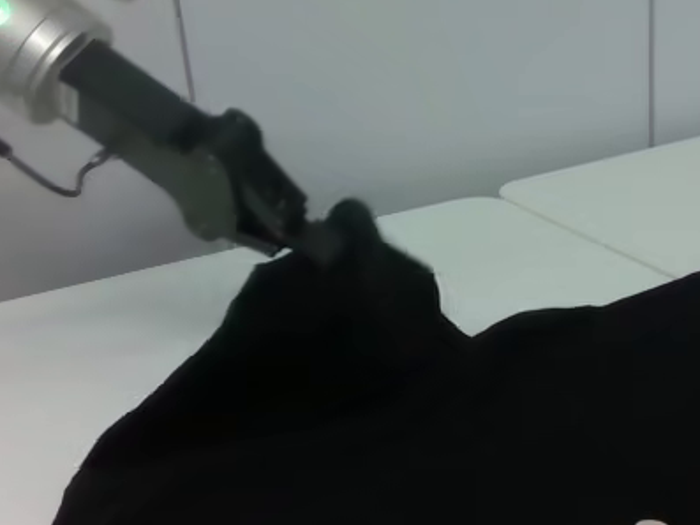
Which is nearer to the camera, would you say: the bunched sleeve at (355, 277) or the pale wall at (547, 4)? The bunched sleeve.
please estimate depth for the spot at pixel (513, 293)
Answer in cm. 64.8 centimeters.
Is it the case that the spot at pixel (688, 474) lies farther from the camera than the spot at pixel (314, 249)? No.
Between the spot at pixel (422, 407) and the spot at pixel (515, 36), which is nearer the lens? The spot at pixel (422, 407).
What depth would a depth sensor at the camera report for the spot at pixel (274, 44) in cm? 79.7 centimeters.
Distance between the bunched sleeve at (355, 277) and the pale wall at (547, 4) please
Answer in cm. 41.9 centimeters.
How far does the spot at pixel (44, 263) lie from the point of view of this shot in cm? 79.7 centimeters.
I need the actual distance from the spot at pixel (314, 249) to the spot at pixel (513, 293), not the on-screen one. Answer in cm. 16.5 centimeters.
